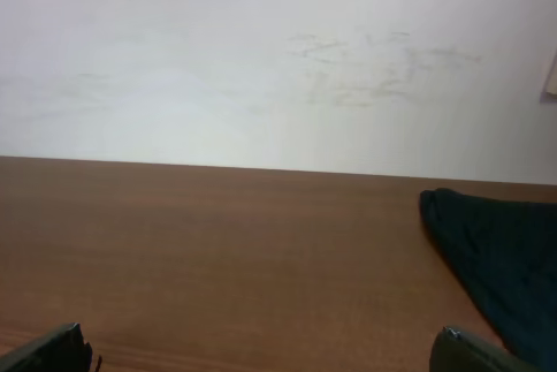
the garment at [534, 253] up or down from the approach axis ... down
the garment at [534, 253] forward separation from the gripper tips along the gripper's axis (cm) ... 27.4
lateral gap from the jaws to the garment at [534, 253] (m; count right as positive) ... 0.296
